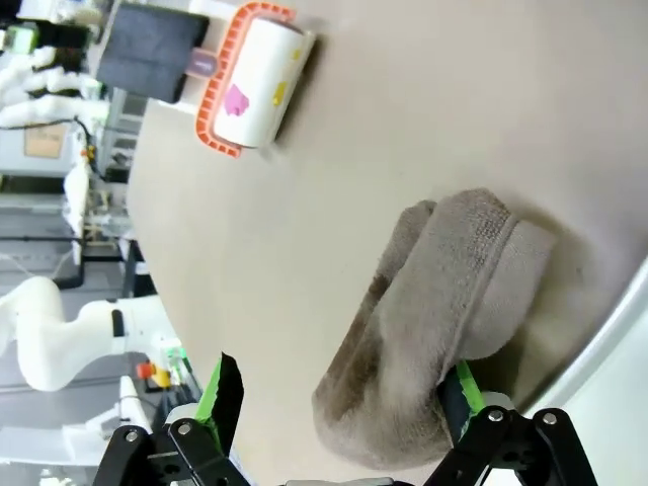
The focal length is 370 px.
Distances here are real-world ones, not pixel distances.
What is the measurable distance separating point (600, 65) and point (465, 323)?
0.15 metres

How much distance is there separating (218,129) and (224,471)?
27.7cm

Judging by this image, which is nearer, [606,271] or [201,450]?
[201,450]

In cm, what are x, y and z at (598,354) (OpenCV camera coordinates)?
(13.6, 4.8, 13.5)

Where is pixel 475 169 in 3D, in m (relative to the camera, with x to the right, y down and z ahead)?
(0.093, -0.049, 0.198)

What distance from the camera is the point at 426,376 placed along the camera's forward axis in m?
0.13

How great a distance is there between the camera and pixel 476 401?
0.11 m

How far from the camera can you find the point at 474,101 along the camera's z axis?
19.3 centimetres

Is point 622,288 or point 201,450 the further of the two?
point 622,288

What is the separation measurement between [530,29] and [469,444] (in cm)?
20.4

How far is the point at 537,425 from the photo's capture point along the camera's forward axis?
86mm

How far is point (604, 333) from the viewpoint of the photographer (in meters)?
0.13

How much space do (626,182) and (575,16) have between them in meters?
0.09

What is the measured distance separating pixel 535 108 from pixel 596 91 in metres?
0.04

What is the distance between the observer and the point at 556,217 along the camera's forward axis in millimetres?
158

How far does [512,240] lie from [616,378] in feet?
0.32

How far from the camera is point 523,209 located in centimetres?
17.4

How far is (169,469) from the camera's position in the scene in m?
0.09

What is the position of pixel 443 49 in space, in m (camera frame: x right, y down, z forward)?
(0.084, -0.133, 0.204)

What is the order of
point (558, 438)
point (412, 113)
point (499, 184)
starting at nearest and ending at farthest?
point (558, 438) → point (499, 184) → point (412, 113)

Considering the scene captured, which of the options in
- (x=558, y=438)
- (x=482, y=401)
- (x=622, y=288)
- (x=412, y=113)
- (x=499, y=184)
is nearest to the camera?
(x=558, y=438)

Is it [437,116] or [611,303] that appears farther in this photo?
[437,116]

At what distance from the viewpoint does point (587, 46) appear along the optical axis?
0.419ft
